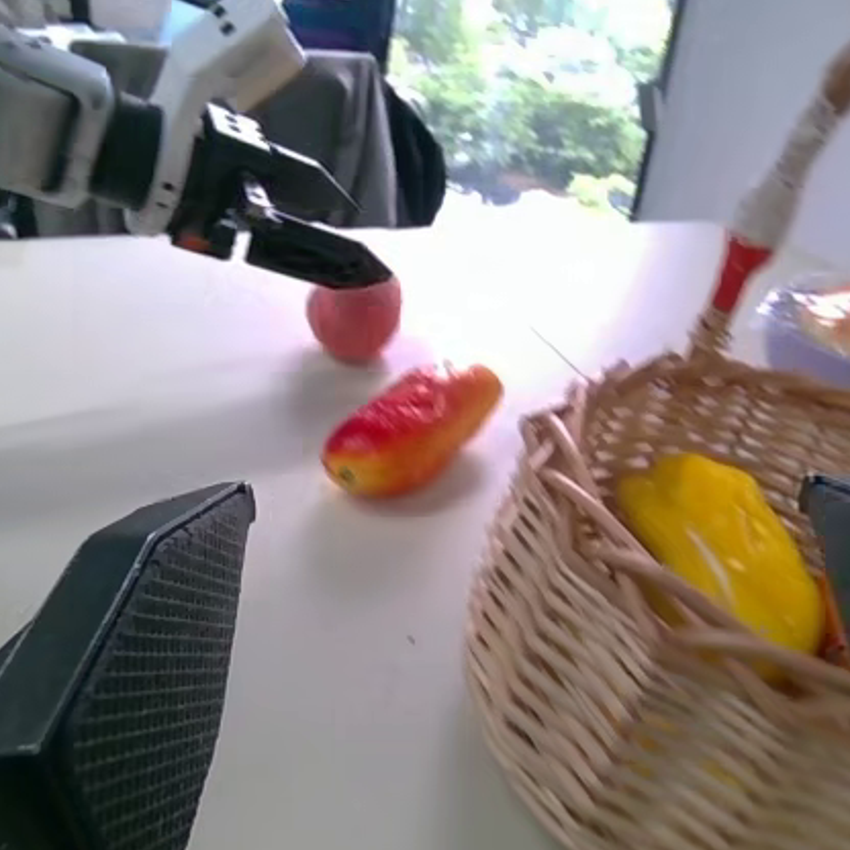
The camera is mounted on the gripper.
the elongated red-orange-yellow fruit located at (399, 440) width (real) (centimeters) = 4.7
the basket located at (740, 801) observed depth (centimeters) = 20.2
